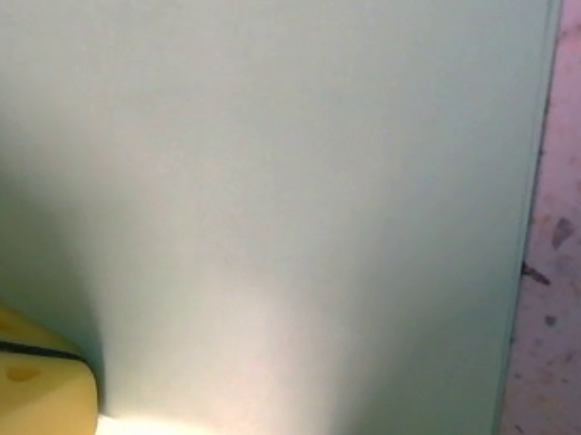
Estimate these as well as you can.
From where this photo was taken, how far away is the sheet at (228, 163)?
86 millimeters.
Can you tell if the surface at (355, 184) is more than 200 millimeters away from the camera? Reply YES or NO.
NO.
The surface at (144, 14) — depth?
88 millimeters.
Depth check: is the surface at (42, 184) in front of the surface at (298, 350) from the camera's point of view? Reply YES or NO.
NO.
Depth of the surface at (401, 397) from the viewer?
79 millimeters.
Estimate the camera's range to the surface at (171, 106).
89 millimeters.
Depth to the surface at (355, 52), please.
73 millimeters.
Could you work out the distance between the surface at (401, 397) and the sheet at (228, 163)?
37 millimeters.
